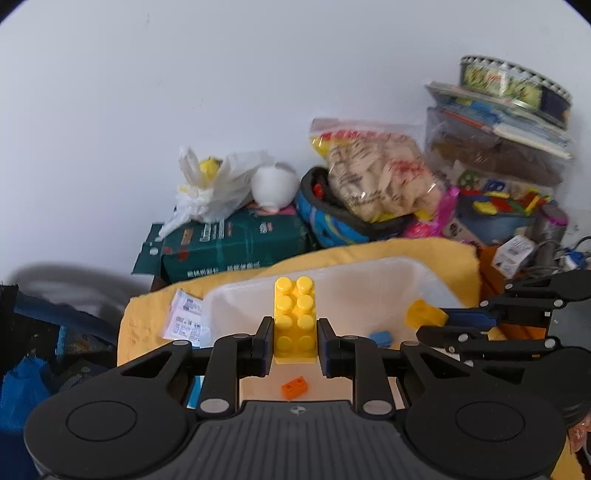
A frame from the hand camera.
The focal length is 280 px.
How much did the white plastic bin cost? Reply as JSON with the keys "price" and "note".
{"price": null, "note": "The photo doesn't show what the bin cost."}
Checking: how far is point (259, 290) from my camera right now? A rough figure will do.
about 311 millimetres
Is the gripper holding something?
Yes, a yellow toy brick.
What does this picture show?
A black gripper holds a yellow toy brick over a white plastic bin with a few toy bricks in it, with a yellow cloth around the bin and assorted bags and containers piled behind it against a pale wall.
